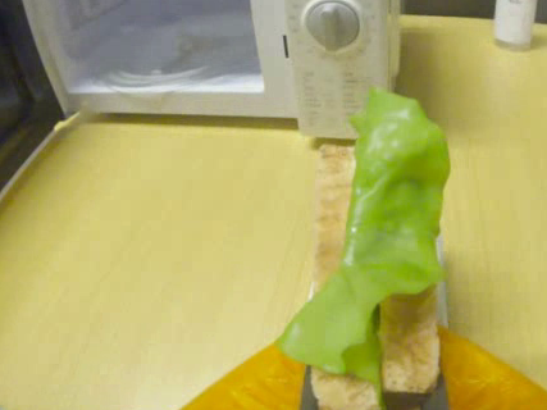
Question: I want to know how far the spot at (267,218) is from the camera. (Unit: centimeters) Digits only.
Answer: 32.9

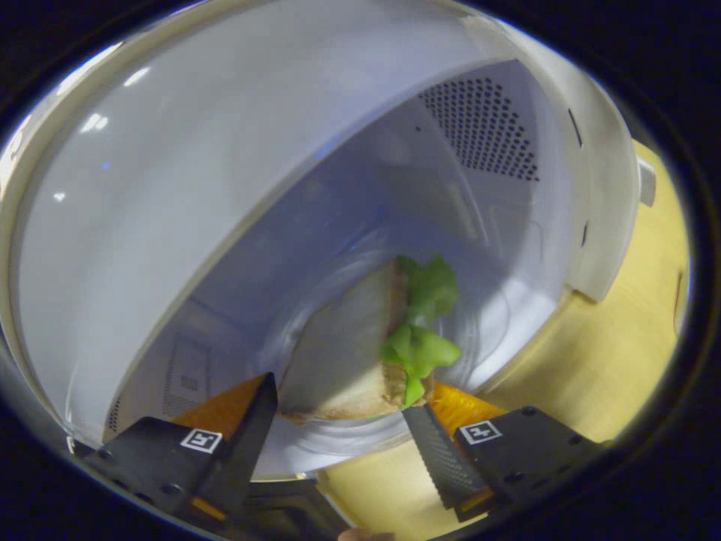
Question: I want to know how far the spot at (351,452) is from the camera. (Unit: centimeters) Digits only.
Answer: 14.8

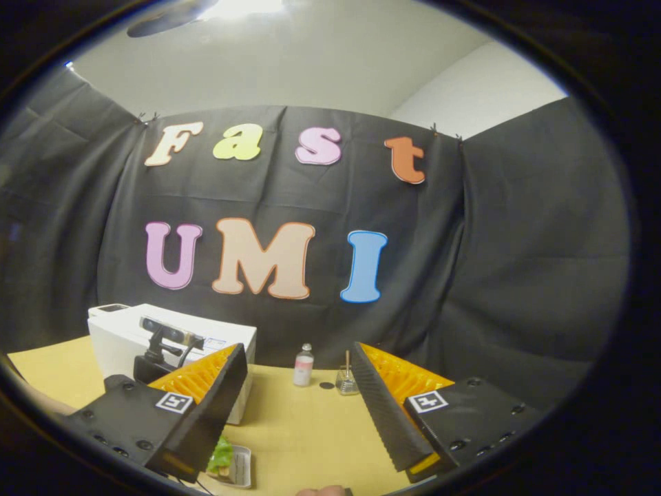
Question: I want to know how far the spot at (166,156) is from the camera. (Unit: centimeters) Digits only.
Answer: 76.4

